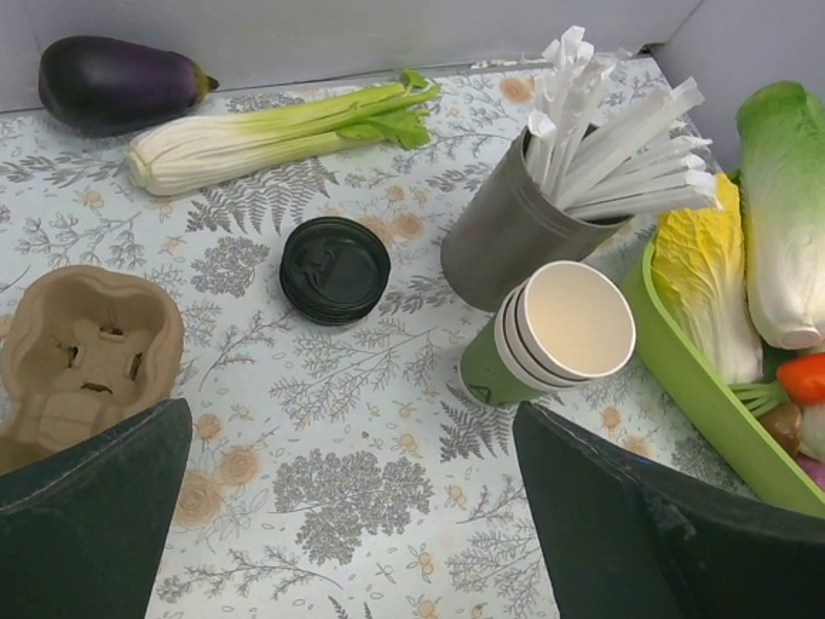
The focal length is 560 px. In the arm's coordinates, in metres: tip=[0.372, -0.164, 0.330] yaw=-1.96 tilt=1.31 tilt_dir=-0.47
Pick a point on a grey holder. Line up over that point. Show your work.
Grey holder: pixel (509, 231)
Spot straight below the gripper: (245, 532)
Gap right in the image ≈ 0.179 m
Gap up in the image ≈ 0.225 m
Image right, in the arm's axes = (cos(yaw), sin(yaw)) = (cos(-1.96), sin(-1.96)) = (-0.379, -0.925)
Image up, in the arm's axes = (-sin(yaw), cos(yaw)) = (0.925, -0.379)
Move = gap right · image right + gap up · image up = 0.179 · (-0.379, -0.925) + 0.225 · (0.925, -0.379) = (0.140, -0.251) m
Target = tip + move = (0.372, -0.164) + (0.140, -0.251) = (0.512, -0.415) m
Distance to move = √(0.140² + (-0.251)²) = 0.287 m
Lined up before moving (within 0.02 m)? 0.287 ≥ 0.02, so no
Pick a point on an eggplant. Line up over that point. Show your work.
Eggplant: pixel (104, 86)
Spot straight below the gripper: (245, 532)
Gap right in the image ≈ -0.150 m
Gap up in the image ≈ 0.335 m
Image right, in the arm's axes = (cos(yaw), sin(yaw)) = (cos(-1.96), sin(-1.96)) = (-0.379, -0.925)
Image up, in the arm's axes = (-sin(yaw), cos(yaw)) = (0.925, -0.379)
Move = gap right · image right + gap up · image up = -0.150 · (-0.379, -0.925) + 0.335 · (0.925, -0.379) = (0.367, 0.012) m
Target = tip + move = (0.372, -0.164) + (0.367, 0.012) = (0.739, -0.152) m
Distance to move = √(0.367² + 0.012²) = 0.367 m
Lined up before moving (within 0.02 m)? 0.367 ≥ 0.02, so no
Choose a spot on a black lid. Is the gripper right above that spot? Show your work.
Black lid: pixel (335, 264)
Spot straight below the gripper: (245, 532)
Gap right in the image ≈ 0.055 m
Gap up in the image ≈ 0.220 m
Image right, in the arm's axes = (cos(yaw), sin(yaw)) = (cos(-1.96), sin(-1.96)) = (-0.379, -0.925)
Image up, in the arm's axes = (-sin(yaw), cos(yaw)) = (0.925, -0.379)
Move = gap right · image right + gap up · image up = 0.055 · (-0.379, -0.925) + 0.220 · (0.925, -0.379) = (0.183, -0.134) m
Target = tip + move = (0.372, -0.164) + (0.183, -0.134) = (0.555, -0.298) m
Distance to move = √(0.183² + (-0.134)²) = 0.227 m
Lined up (within 0.02 m)? 0.227 ≥ 0.02, so no
